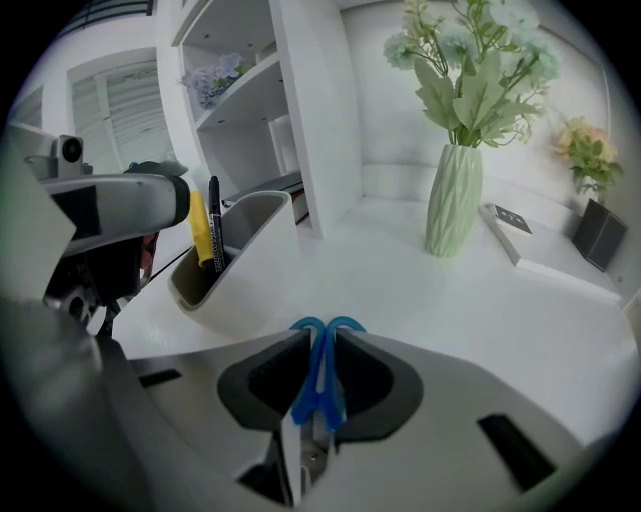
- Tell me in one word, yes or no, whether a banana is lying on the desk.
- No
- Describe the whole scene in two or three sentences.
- A gripper holds blue-handled scissors in front of a white desk. On the desk are a container with a black marker and a yellow item, a pale green vase of flowers, and a flat white object with a small dark item on top. White shelves with more flowers stand behind, and a dark box and another flower arrangement are on the right.
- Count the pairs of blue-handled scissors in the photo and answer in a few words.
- One pair.
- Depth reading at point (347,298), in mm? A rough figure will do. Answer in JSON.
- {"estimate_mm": 147}
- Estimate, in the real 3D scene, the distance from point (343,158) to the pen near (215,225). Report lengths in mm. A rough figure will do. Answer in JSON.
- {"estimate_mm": 230}
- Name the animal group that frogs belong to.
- Frogs are amphibians.
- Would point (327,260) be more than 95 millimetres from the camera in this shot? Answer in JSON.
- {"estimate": true}
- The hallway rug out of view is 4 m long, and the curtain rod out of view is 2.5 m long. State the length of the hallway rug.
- The hallway rug is 4 m long.
